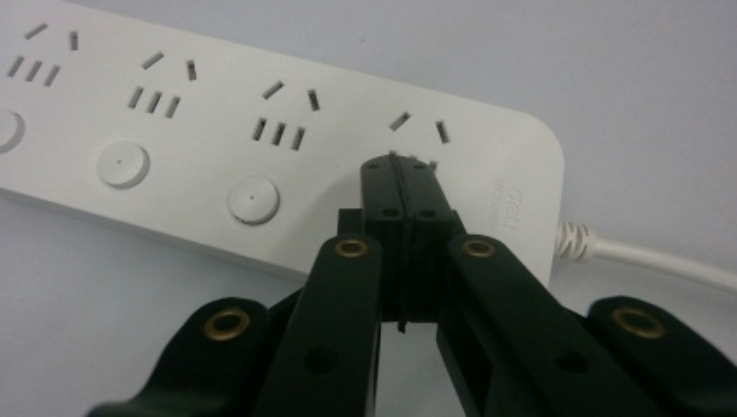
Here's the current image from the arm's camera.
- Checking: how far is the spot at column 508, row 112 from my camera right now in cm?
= 12.1
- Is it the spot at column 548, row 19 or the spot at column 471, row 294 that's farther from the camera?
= spot at column 548, row 19
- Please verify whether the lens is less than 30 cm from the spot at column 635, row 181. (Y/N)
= Y
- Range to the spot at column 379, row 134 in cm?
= 11.9
